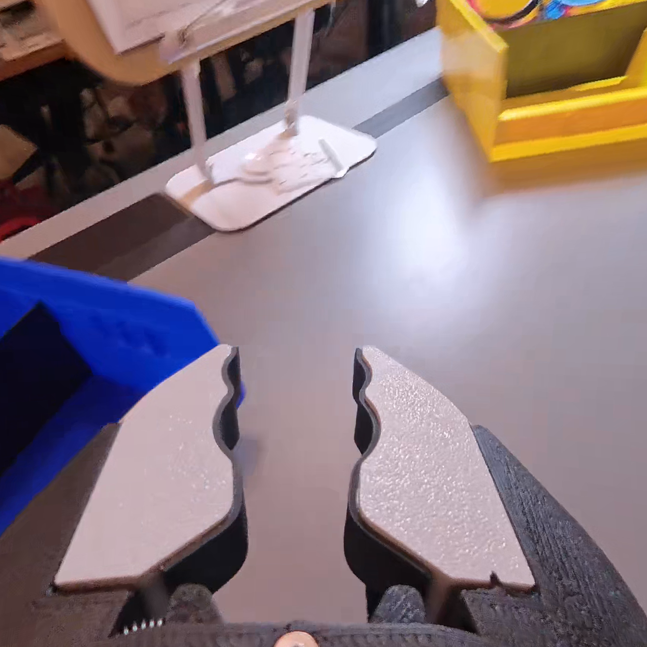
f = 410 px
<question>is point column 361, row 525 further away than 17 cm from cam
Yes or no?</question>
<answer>No</answer>
